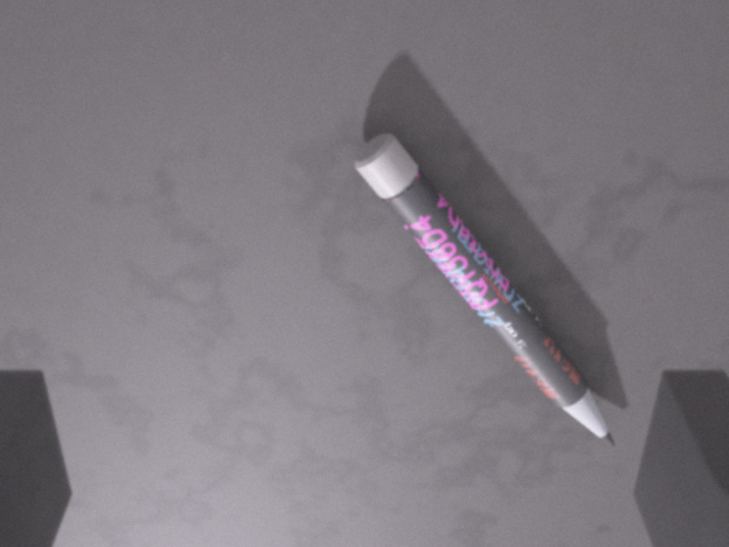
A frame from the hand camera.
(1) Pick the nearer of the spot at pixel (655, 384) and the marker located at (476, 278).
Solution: the marker located at (476, 278)
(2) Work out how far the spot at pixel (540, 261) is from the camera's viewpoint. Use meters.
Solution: about 0.238 m
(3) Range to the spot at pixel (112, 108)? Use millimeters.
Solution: about 215 mm
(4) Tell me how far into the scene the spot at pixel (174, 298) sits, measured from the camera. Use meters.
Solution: about 0.245 m
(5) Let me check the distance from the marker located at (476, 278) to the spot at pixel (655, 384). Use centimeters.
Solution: about 7.5 cm
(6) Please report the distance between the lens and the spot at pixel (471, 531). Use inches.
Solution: about 11.6 in
